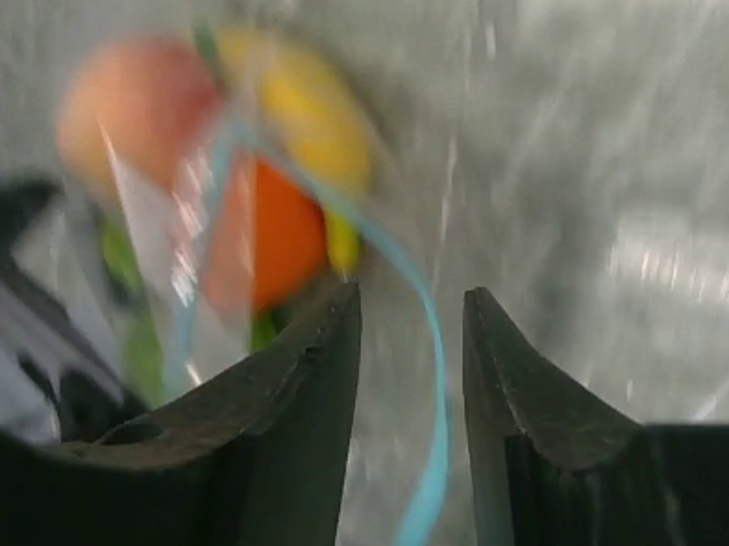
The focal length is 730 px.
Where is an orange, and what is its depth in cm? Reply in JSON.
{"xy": [263, 235], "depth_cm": 30.5}
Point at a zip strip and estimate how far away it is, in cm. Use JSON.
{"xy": [439, 448], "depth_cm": 31.8}
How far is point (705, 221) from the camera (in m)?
0.229
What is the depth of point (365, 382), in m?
0.345
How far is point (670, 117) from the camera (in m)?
0.232
